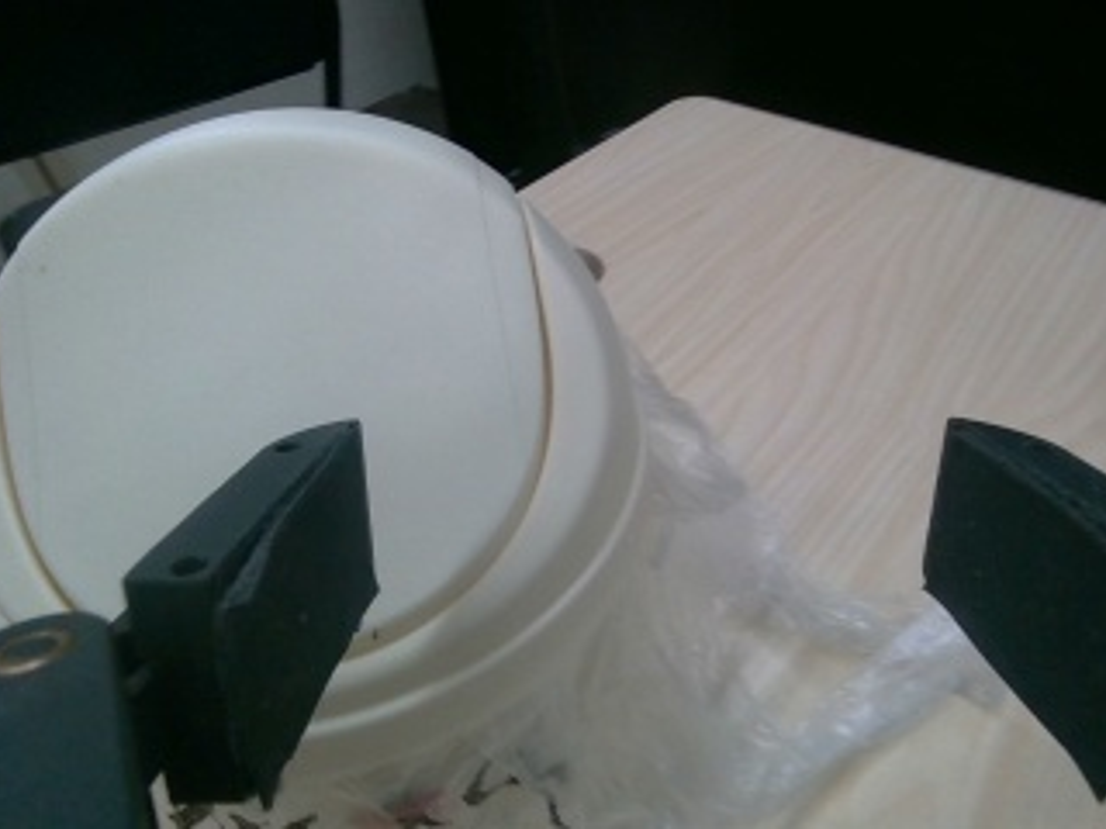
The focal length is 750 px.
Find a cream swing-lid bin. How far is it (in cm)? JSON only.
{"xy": [295, 274], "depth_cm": 13.6}
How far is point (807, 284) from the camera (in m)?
0.413
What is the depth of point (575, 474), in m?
0.133
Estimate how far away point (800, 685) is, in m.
0.256
